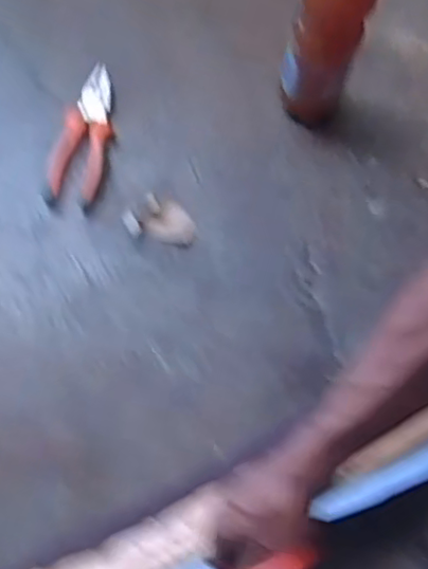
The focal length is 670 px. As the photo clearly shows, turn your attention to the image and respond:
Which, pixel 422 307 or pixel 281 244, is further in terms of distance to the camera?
pixel 281 244

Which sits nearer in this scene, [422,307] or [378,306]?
[422,307]

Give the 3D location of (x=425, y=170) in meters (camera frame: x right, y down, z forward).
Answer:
(0.223, -0.122, 0.728)

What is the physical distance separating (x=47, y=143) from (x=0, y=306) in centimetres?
18.3

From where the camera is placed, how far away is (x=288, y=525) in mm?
468

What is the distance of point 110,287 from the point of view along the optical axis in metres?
0.66

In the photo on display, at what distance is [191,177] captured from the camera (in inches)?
27.87

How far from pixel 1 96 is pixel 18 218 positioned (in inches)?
6.12

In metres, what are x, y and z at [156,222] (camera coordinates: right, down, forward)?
(-0.060, -0.064, 0.682)

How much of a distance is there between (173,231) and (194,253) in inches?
1.24

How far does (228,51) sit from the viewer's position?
74.8 cm

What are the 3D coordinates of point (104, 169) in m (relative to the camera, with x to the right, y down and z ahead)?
(-0.117, -0.123, 0.703)

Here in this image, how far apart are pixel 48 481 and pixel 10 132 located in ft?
1.21

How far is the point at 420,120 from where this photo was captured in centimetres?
74.6

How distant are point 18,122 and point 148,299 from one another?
0.25 m

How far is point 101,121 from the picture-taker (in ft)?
2.31

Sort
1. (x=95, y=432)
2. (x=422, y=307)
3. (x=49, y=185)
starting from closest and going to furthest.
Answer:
(x=422, y=307)
(x=95, y=432)
(x=49, y=185)

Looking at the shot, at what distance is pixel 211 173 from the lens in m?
0.71

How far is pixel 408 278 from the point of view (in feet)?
2.25

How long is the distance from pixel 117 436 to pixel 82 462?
0.04 m

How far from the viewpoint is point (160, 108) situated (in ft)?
2.44

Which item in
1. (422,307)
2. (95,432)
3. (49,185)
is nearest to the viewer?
(422,307)

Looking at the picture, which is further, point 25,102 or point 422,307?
point 25,102
